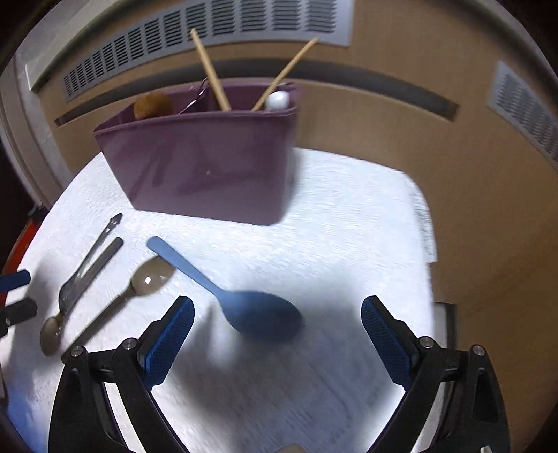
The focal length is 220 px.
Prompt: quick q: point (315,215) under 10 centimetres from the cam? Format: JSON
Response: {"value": false}

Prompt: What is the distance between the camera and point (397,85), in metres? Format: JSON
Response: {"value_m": 0.175}

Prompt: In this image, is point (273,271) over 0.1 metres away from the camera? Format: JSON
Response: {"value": true}

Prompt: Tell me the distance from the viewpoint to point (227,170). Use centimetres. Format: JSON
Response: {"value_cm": 14.7}

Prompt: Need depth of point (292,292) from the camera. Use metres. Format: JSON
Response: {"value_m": 0.157}

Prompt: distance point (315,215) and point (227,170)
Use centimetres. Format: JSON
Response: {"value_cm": 9.4}

